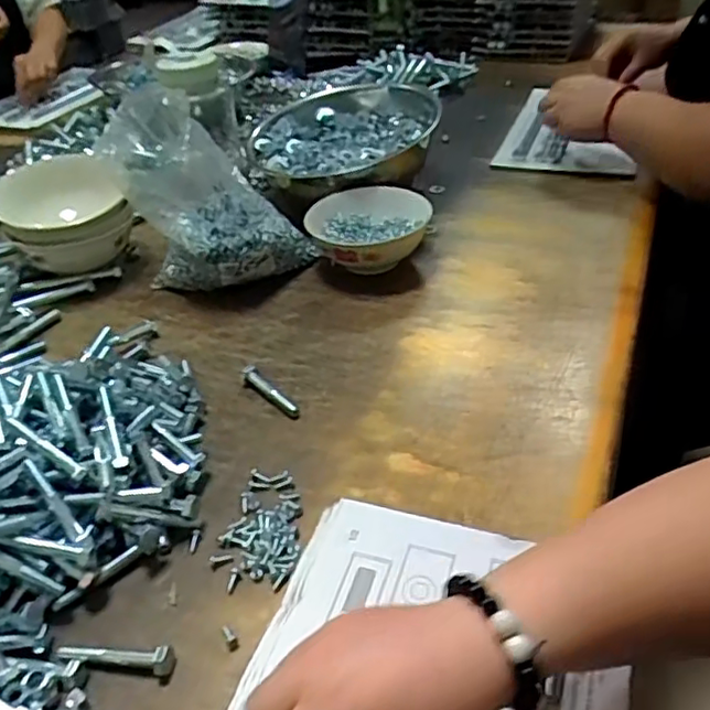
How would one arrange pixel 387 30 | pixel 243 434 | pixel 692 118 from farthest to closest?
pixel 387 30 → pixel 692 118 → pixel 243 434

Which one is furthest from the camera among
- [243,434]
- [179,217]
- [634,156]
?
[634,156]

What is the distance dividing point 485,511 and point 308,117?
68.0 cm

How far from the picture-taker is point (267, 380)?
60.4 centimetres

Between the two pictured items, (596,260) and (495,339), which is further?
(596,260)

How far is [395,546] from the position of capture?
44.0 centimetres

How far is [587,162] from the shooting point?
0.937m

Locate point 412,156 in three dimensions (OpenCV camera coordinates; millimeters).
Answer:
(71, -244, 841)

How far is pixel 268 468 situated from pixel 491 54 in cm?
120.8

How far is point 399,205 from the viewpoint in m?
0.780

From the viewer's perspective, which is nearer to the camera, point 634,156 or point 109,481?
point 109,481

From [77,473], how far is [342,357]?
25.6 centimetres

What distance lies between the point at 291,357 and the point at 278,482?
158mm

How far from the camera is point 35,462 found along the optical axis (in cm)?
47.2

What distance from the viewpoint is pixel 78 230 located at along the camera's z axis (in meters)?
0.736

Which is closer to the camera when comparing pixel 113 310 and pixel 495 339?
pixel 495 339

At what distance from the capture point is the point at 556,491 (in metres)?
0.487

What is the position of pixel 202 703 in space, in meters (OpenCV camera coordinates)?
(-0.087, 0.198, 0.390)

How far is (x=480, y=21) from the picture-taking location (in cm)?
134.9

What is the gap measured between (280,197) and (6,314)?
360mm

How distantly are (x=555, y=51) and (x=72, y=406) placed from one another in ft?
4.288

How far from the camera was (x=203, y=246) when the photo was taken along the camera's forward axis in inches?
27.33

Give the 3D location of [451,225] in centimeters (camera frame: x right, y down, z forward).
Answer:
(11.5, -15.5, 82.1)
